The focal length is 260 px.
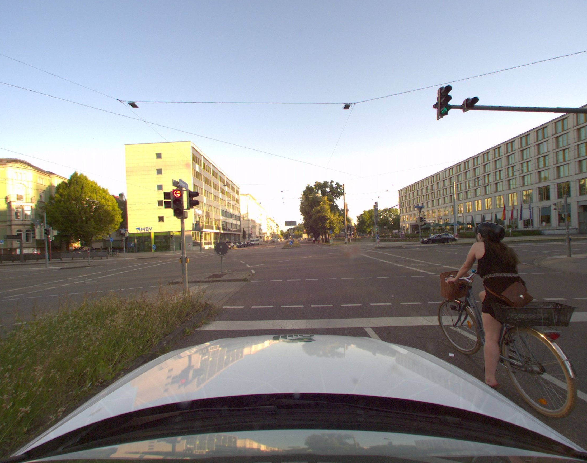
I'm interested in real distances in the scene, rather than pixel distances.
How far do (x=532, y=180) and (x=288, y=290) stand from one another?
242ft

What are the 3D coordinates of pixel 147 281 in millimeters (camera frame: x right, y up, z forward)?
(-6388, -2193, 11089)

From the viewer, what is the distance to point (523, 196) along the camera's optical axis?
59841 mm

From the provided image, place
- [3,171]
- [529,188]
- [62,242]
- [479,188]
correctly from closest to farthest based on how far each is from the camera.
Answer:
1. [3,171]
2. [62,242]
3. [529,188]
4. [479,188]

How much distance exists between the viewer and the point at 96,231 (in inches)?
1906

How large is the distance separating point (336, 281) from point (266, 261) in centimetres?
891

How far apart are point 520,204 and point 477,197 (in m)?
14.2

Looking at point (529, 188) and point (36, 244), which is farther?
point (529, 188)

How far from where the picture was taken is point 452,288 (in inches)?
130

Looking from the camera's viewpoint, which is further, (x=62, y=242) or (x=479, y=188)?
(x=479, y=188)

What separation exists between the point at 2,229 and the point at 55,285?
49.8 m

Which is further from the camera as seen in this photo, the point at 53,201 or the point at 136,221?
the point at 136,221

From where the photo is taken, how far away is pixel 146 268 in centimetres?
1685

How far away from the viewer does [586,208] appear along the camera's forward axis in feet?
159

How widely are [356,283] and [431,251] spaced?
585 inches

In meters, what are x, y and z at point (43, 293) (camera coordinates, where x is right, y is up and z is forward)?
(-9.69, -2.40, 9.75)

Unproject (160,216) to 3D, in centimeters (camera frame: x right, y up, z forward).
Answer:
(-2777, 300, 5322)

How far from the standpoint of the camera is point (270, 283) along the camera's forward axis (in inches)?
364

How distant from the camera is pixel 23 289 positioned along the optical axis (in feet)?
36.9

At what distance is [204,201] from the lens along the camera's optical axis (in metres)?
61.1

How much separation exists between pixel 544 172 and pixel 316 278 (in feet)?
232

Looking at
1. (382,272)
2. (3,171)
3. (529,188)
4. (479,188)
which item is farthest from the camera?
(479,188)

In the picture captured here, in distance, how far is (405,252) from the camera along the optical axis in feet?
68.1
